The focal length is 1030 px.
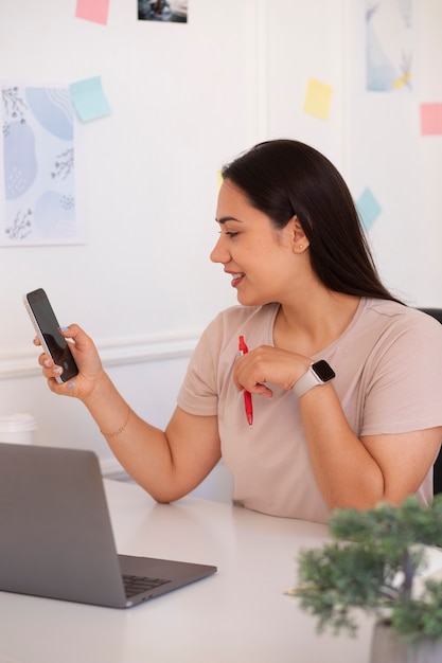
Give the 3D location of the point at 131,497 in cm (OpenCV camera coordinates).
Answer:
(-16, 31, 190)

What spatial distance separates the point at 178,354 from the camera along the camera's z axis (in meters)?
2.46

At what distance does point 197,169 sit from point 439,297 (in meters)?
1.02

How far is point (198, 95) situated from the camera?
8.02ft

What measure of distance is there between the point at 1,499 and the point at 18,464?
70mm

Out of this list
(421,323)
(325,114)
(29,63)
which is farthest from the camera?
(325,114)

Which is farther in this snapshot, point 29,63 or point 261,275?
point 29,63

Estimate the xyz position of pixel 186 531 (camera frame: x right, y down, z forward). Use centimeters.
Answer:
(-6, 32, 165)

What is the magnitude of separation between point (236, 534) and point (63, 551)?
417 millimetres

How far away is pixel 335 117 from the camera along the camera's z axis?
109 inches

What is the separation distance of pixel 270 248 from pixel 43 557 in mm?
731

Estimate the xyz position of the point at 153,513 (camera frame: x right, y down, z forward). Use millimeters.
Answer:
(-118, 316, 1780)

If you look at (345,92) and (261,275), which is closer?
(261,275)

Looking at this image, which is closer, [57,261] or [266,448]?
[266,448]

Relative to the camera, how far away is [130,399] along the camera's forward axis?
7.84 feet

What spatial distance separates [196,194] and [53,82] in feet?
1.51

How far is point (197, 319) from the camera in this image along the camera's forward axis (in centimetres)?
251

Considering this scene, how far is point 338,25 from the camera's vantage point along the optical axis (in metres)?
2.74

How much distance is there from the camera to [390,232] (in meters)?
2.96

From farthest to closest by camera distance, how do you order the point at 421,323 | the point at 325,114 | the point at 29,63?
the point at 325,114
the point at 29,63
the point at 421,323

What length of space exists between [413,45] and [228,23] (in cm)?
74

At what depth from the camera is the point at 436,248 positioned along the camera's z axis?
10.1 ft

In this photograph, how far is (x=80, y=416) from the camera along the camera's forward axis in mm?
2293
